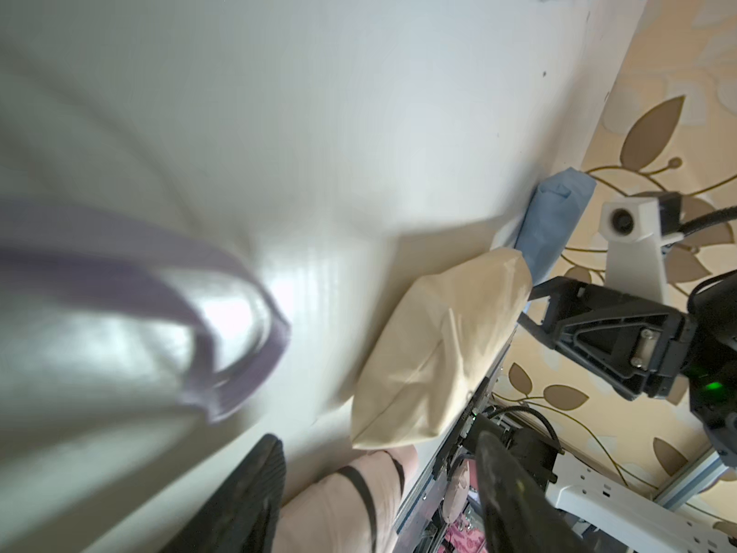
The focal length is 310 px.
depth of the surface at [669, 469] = 630 mm
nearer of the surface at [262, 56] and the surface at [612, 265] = the surface at [262, 56]
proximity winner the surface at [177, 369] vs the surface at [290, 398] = the surface at [177, 369]
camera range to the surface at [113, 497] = 72 mm
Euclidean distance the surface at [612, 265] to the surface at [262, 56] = 346 mm
